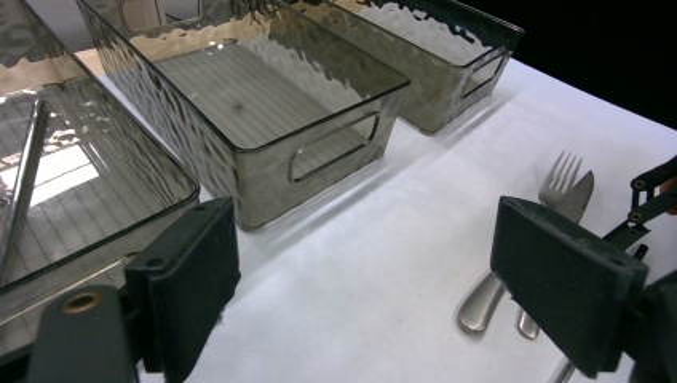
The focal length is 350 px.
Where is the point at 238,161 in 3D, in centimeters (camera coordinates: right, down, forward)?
(-5.4, -1.6, 19.2)

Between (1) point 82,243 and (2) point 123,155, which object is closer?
(1) point 82,243

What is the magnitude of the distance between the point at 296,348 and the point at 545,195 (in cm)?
25.4

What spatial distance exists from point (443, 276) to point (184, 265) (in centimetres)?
20.5

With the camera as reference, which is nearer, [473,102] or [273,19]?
[273,19]

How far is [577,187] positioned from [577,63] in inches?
20.22

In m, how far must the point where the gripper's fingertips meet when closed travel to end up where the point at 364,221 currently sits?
0.151

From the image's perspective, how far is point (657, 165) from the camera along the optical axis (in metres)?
0.375

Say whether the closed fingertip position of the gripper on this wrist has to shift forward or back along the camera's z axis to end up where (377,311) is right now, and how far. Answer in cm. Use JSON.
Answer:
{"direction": "forward", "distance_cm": 10.2}

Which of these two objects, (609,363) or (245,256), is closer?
(609,363)

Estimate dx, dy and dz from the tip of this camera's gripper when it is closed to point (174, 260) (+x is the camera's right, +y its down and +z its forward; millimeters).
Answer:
(-42, 7, -46)

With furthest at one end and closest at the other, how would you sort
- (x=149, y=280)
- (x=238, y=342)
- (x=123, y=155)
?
(x=123, y=155), (x=238, y=342), (x=149, y=280)

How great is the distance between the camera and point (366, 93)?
0.302m

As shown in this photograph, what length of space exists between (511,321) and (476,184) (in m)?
0.126

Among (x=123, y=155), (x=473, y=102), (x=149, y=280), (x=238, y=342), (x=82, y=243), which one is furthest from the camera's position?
(x=473, y=102)

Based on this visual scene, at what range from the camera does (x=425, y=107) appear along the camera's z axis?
335 millimetres

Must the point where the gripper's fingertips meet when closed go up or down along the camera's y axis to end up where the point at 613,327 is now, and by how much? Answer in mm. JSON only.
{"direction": "down", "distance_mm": 19}

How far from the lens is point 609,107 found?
452 mm

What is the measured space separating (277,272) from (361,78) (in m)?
0.179

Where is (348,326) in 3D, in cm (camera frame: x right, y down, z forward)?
(0.7, 8.1, 20.5)

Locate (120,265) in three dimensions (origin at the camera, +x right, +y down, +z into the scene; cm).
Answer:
(-9.4, 3.2, 14.9)

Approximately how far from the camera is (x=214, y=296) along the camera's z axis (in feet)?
0.269

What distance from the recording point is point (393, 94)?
0.253 meters

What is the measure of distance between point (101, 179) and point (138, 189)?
0.029m

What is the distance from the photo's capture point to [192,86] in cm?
34.3

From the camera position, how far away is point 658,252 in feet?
0.933

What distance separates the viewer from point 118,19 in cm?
32.7
